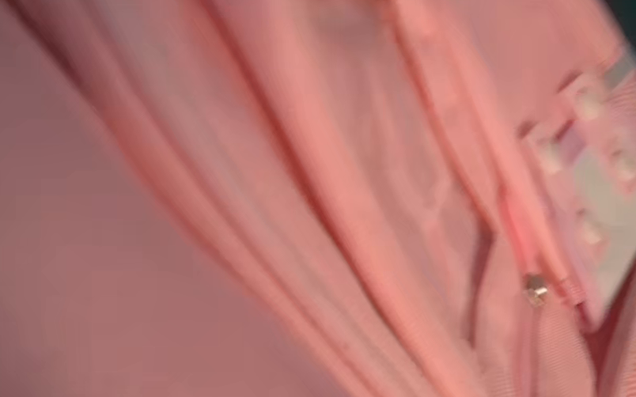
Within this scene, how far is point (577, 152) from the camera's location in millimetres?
215

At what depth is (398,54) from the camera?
17.5cm

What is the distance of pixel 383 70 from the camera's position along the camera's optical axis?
16.5cm

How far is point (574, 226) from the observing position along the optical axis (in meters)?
0.196

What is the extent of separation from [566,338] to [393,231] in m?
0.094

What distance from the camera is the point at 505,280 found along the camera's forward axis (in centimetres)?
16.8

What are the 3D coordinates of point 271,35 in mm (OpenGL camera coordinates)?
(-7, 29, -116)

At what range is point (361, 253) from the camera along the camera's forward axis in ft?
0.377

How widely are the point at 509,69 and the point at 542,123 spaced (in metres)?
0.024

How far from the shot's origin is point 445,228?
159 mm

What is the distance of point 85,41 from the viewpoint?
99 mm

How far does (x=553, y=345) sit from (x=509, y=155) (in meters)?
0.064

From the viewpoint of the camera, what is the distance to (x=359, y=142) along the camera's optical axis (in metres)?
0.136

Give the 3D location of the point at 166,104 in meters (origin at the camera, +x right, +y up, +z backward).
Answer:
(-0.022, 0.013, -0.096)

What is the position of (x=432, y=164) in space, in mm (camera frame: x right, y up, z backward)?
(37, 9, -166)
